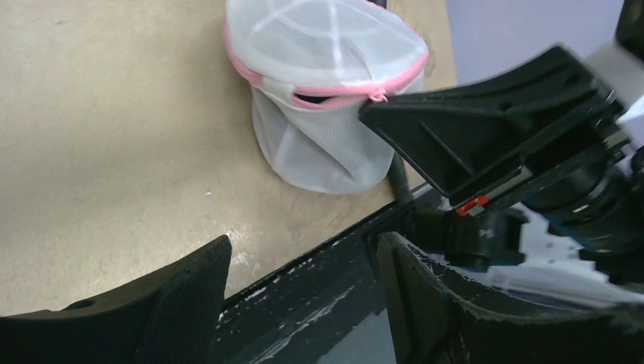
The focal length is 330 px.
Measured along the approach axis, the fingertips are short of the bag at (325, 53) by 4.6 in.
